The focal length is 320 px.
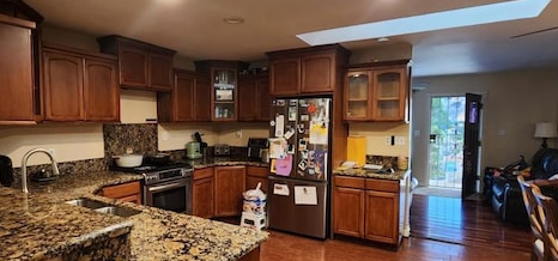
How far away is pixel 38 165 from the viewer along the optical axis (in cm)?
277

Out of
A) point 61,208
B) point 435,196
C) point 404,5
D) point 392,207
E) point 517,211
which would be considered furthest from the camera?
point 435,196

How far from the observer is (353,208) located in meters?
3.61

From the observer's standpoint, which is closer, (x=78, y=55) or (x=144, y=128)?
(x=78, y=55)

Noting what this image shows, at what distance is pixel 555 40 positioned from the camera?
2.87m

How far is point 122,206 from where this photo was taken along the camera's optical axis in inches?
70.8

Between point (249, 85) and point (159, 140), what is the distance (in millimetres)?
1458

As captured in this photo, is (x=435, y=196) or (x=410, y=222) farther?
(x=435, y=196)

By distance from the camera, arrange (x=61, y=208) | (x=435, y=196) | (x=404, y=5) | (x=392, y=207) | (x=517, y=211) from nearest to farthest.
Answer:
(x=61, y=208) → (x=404, y=5) → (x=392, y=207) → (x=517, y=211) → (x=435, y=196)

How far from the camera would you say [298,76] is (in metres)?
3.85

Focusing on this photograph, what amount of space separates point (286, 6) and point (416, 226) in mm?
3356

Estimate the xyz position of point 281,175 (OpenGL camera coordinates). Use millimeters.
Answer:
(23, -545, -3819)

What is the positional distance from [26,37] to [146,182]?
158 cm

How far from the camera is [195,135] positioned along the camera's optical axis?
461 centimetres

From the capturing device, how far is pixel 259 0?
7.62 feet

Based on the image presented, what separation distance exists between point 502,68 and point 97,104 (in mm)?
5810

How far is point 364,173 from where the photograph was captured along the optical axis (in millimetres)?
3609

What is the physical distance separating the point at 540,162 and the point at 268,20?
12.8 feet

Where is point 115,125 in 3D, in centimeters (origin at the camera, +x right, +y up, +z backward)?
(-189, 6, -351)

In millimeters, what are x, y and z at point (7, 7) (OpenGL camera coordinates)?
(-1936, 875, -2132)

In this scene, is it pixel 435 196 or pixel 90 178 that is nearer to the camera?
pixel 90 178

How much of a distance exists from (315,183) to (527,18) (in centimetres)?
241

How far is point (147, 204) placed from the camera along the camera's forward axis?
3113mm
